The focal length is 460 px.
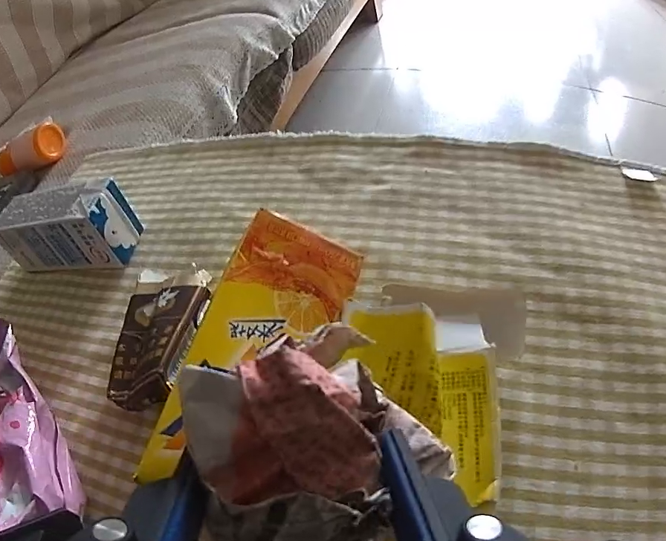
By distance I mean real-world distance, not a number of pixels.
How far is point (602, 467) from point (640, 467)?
2.0 centimetres

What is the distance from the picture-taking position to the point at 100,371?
236 millimetres

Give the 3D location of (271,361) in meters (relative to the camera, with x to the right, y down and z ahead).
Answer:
(-0.014, 0.021, 0.104)

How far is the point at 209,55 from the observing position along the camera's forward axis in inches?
26.45

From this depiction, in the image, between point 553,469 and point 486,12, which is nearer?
point 553,469

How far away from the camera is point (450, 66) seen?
128.7 centimetres

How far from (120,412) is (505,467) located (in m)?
0.19

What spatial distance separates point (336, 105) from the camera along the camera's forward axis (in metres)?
1.22

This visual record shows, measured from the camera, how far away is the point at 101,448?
205mm

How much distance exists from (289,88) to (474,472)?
0.90 meters

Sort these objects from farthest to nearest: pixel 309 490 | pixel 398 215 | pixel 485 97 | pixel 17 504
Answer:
pixel 485 97 → pixel 398 215 → pixel 17 504 → pixel 309 490

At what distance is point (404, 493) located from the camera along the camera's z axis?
0.289 ft

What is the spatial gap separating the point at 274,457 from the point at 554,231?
0.701 ft

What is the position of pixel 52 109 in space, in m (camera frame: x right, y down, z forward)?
(-0.521, -0.325, 0.716)

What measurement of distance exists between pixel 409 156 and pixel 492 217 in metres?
0.08

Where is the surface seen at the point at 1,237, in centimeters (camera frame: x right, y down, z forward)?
(-24.3, -3.2, 27.5)

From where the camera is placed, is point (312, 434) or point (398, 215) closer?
point (312, 434)

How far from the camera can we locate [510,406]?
187 mm

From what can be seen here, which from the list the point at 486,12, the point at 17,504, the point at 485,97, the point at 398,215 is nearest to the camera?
the point at 17,504

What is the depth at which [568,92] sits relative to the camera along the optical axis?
44.34 inches

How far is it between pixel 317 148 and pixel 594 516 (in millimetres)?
287

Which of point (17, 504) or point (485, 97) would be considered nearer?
point (17, 504)

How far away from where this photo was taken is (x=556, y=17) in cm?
150.5
